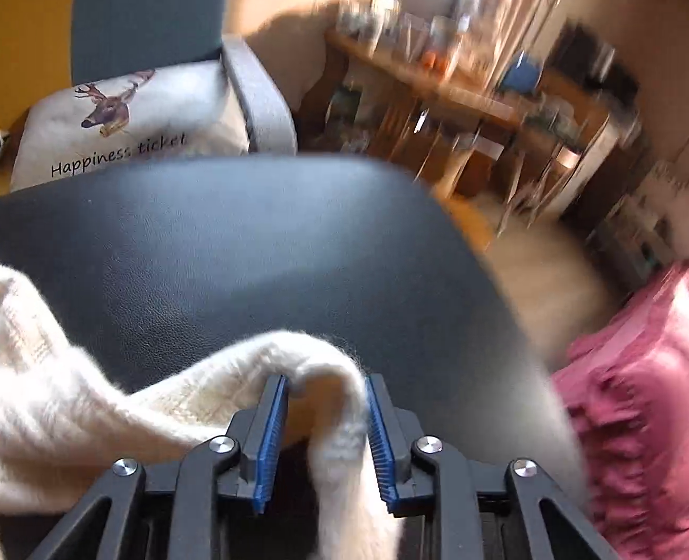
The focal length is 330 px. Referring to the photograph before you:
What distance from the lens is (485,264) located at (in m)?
0.351

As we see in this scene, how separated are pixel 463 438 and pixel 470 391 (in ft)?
0.137

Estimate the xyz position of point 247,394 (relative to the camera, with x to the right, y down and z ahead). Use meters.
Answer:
(-0.043, 0.051, 0.134)

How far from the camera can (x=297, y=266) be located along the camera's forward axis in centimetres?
26.6

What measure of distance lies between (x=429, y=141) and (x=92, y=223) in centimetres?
83.4

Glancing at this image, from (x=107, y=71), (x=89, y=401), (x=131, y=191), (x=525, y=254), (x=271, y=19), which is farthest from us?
(x=525, y=254)

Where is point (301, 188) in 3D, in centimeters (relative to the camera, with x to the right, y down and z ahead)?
(-4.4, -9.7, 33.1)

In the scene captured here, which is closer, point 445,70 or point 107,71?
point 107,71

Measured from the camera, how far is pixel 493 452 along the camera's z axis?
21.5 centimetres

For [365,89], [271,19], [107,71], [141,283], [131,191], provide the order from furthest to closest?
[365,89] > [271,19] > [107,71] > [131,191] > [141,283]

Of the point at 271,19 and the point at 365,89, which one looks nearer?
the point at 271,19

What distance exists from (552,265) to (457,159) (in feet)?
3.151

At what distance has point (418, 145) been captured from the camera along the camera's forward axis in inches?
32.95

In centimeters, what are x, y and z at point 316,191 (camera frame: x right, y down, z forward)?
(-2.8, -9.4, 33.5)

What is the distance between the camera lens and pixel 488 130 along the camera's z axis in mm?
962

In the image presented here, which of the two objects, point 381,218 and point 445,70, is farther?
point 445,70

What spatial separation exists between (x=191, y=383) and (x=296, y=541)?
11.4 cm

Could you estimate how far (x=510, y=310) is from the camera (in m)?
0.319

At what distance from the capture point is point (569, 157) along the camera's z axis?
1138 mm

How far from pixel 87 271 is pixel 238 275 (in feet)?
0.424

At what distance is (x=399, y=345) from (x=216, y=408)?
0.511 feet

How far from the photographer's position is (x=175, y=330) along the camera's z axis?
0.661 ft

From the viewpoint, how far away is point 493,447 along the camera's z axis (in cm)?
21.8
